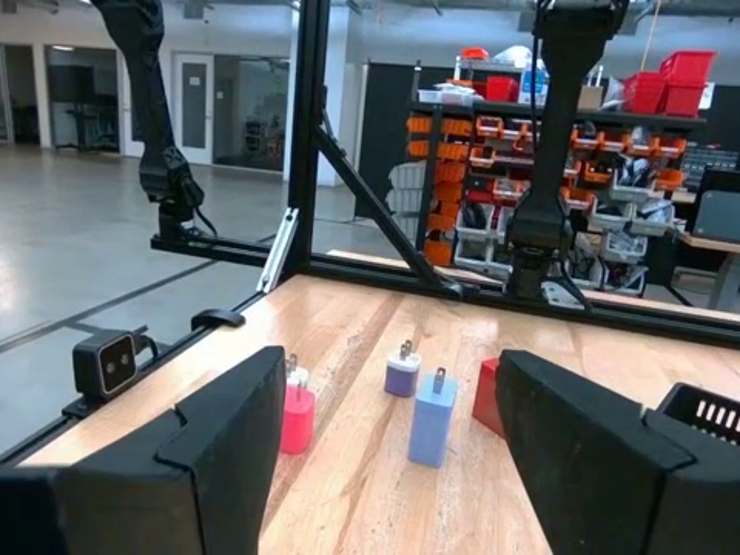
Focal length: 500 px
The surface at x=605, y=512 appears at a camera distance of 7.1cm.
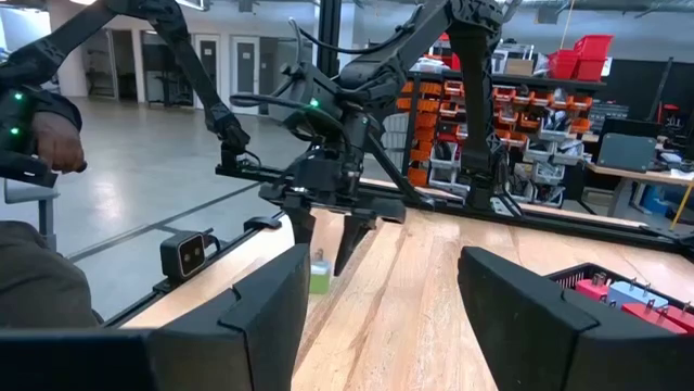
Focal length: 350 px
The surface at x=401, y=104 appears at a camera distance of 259.6cm.
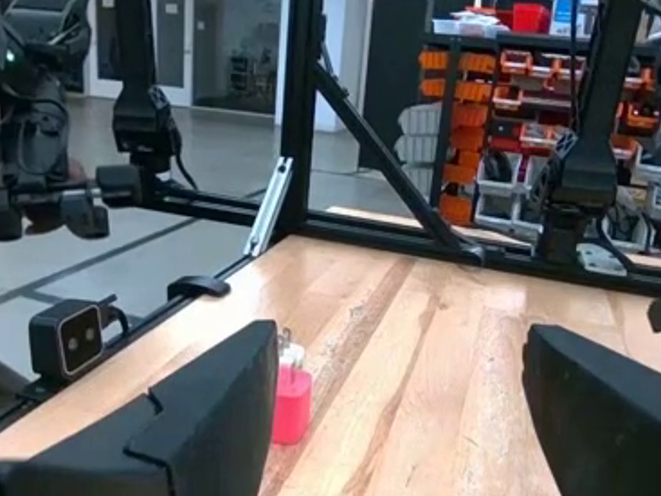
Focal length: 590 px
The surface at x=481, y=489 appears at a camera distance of 36.2cm.
